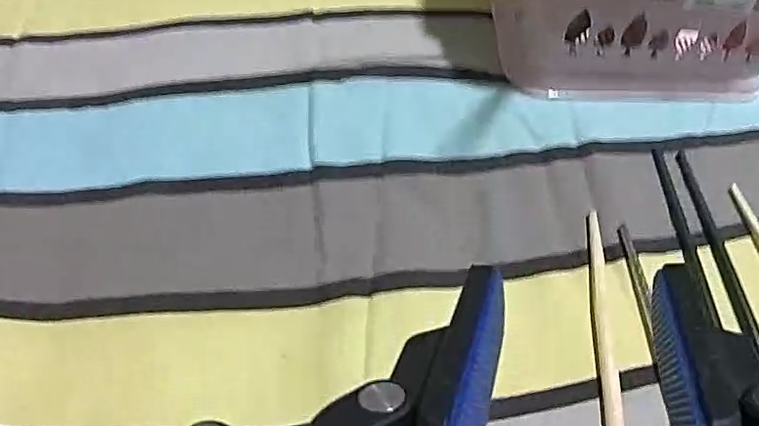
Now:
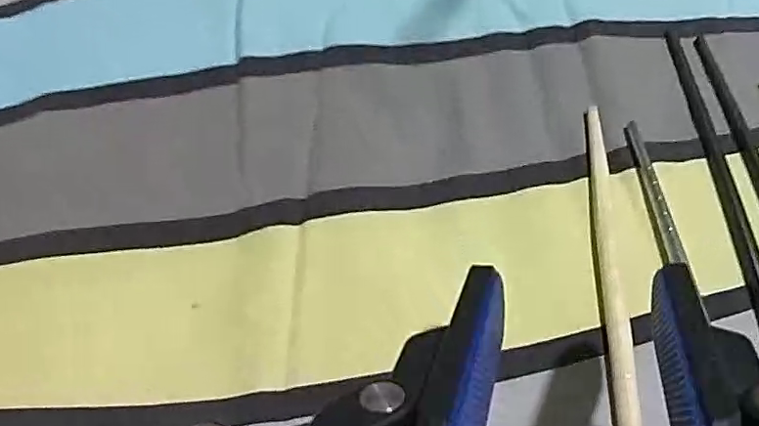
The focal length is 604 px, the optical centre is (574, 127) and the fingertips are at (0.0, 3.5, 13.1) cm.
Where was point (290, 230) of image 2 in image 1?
[360, 300]
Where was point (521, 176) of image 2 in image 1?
[537, 264]
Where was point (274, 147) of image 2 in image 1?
[346, 236]
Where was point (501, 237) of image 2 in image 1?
[521, 311]
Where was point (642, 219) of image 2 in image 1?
[629, 299]
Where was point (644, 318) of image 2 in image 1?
[631, 368]
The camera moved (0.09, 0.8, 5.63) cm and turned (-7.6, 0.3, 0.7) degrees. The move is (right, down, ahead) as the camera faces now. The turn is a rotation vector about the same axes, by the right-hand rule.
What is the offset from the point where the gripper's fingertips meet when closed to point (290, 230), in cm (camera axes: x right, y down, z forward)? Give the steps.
Same point in image 1: (360, 300)
Lens distortion: too large to triangulate
Estimated depth ~ 14.8 cm
Right of the camera ~ -7.6 cm
Down from the camera ~ 2.8 cm
Offset = (right, down, depth) - fingertips = (-7.6, 2.8, 14.8) - (0.0, 3.5, 13.1) = (-7.6, -0.7, 1.7) cm
Between the fingers? no
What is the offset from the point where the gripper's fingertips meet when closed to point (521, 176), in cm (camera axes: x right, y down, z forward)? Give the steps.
Same point in image 1: (537, 264)
Lens distortion: small
Corrected for the turn = (537, 264) rotated by (7.6, -0.3, -0.7) degrees = (536, 182)
Disparity in x = 536 - 521 = 15 px
Pixels from centre = 536 - 574 = -38 px
Depth = (focal length * move right - pixels from centre * move ahead) / disparity = (604 * 0.09 - (-38) * 5.63) / 15 = (54.36 - (-213.94)) / 15 = 268.3 / 15 = 17.9 cm
Right of the camera = (x - centre x) * depth / focal length = (521 - 574) * 17.9 / 604 = -1.6 cm
Down from the camera = (y - centre y) * depth / focal length = (176 - 127) * 17.9 / 604 = 1.5 cm
Offset = (right, down, depth) - fingertips = (-1.6, 1.5, 17.9) - (0.0, 3.5, 13.1) = (-1.6, -2.0, 4.8) cm
Between the fingers? no
